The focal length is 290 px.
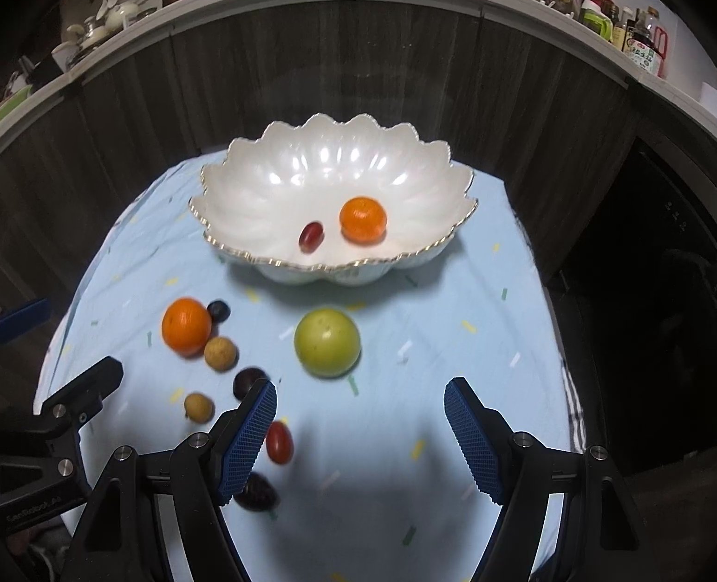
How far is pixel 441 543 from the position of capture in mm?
129

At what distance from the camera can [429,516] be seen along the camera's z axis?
14.2 centimetres

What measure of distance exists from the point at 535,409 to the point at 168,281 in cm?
36.4

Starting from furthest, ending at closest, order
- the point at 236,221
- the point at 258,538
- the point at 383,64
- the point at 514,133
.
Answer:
the point at 514,133 → the point at 383,64 → the point at 236,221 → the point at 258,538

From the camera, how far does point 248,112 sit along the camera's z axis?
48.7cm

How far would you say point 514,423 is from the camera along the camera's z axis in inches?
7.02

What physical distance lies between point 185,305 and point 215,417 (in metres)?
0.091

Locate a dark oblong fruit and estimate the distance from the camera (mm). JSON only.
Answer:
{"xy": [257, 493], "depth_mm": 137}

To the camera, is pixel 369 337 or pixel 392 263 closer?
pixel 392 263

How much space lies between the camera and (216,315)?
228 millimetres

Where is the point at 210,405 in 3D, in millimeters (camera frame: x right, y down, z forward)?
(-110, 83, 180)

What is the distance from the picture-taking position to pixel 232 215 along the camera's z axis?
279 millimetres

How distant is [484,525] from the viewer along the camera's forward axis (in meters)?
0.134

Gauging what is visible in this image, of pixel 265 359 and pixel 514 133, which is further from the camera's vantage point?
pixel 514 133

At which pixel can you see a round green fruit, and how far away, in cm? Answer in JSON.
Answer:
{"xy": [327, 342], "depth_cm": 18.3}

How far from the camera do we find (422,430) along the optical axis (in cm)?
18.1

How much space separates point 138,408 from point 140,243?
215 millimetres

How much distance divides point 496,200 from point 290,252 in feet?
0.878

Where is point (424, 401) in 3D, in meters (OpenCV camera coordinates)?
(0.048, 0.080, 0.195)
